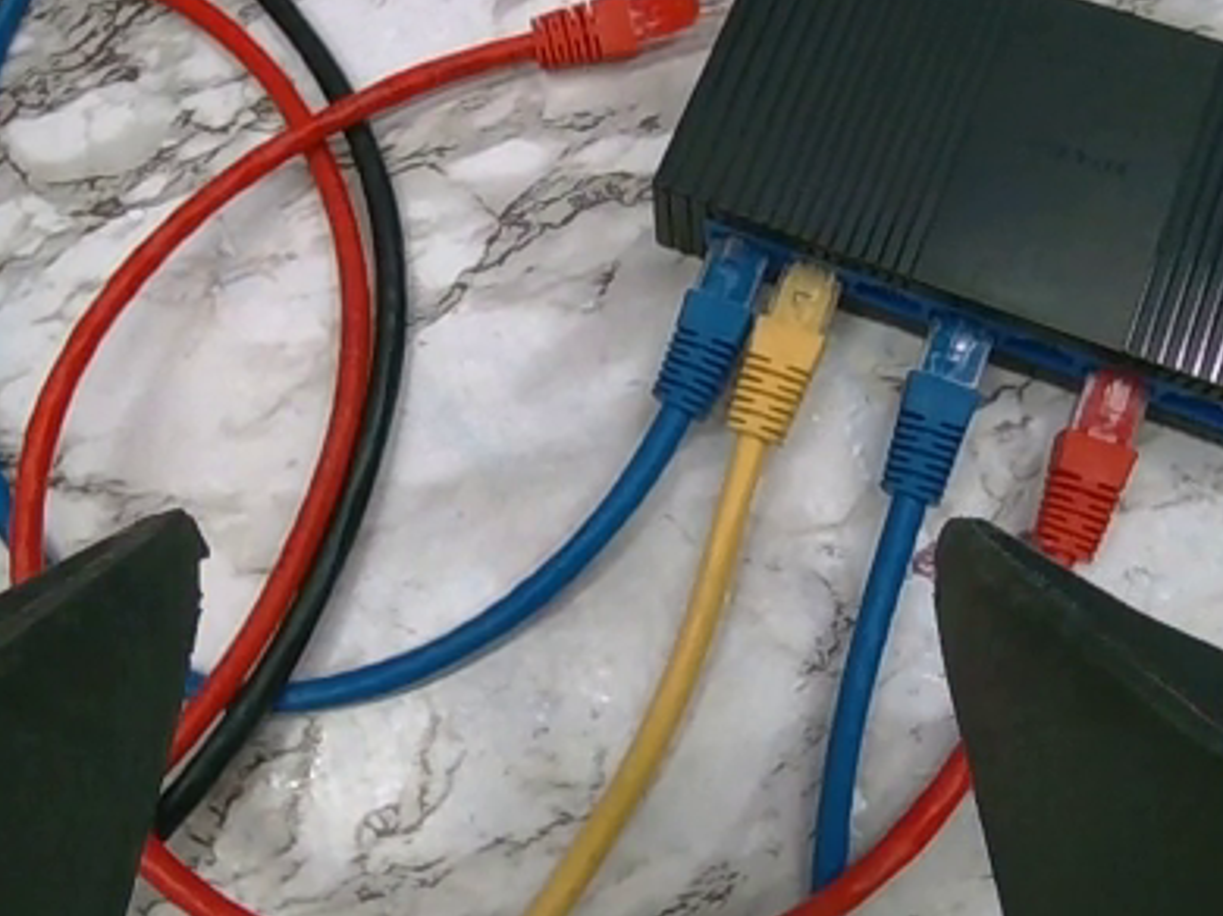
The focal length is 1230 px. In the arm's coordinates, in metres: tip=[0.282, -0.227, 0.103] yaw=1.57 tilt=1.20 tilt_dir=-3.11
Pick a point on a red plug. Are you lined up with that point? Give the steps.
Red plug: pixel (1095, 453)
Going straight down, the gripper lands at: (628, 640)
Offset right in the image ≈ 0.085 m
Offset up in the image ≈ 0.028 m
Image right, in the arm's axes = (cos(yaw), sin(yaw)) = (cos(1.57), sin(1.57)) = (0.001, 1.000)
Image up, in the arm's axes = (-sin(yaw), cos(yaw)) = (-1.000, 0.001)
Move = offset right × image right + offset up × image up = 0.085 × (0.001, 1.000) + 0.028 × (-1.000, 0.001) = (-0.028, 0.085) m
New position = tip + move = (0.282, -0.227) + (-0.028, 0.085) = (0.254, -0.142) m
Length of the move = √((-0.028)² + 0.085²) = 0.089 m
Lined up (within 0.02 m)? 0.089 ≥ 0.02, so no
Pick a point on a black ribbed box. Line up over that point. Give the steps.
Black ribbed box: pixel (1130, 189)
Going straight down, the gripper lands at: (628, 640)
Offset right in the image ≈ 0.093 m
Offset up in the image ≈ 0.073 m
Image right, in the arm's axes = (cos(yaw), sin(yaw)) = (cos(1.57), sin(1.57)) = (0.001, 1.000)
Image up, in the arm's axes = (-sin(yaw), cos(yaw)) = (-1.000, 0.001)
Move = offset right × image right + offset up × image up = 0.093 × (0.001, 1.000) + 0.073 × (-1.000, 0.001) = (-0.073, 0.093) m
New position = tip + move = (0.282, -0.227) + (-0.073, 0.093) = (0.209, -0.134) m
Length of the move = √((-0.073)² + 0.093²) = 0.118 m
Lined up to begin with (within 0.02 m)? 0.118 ≥ 0.02, so no
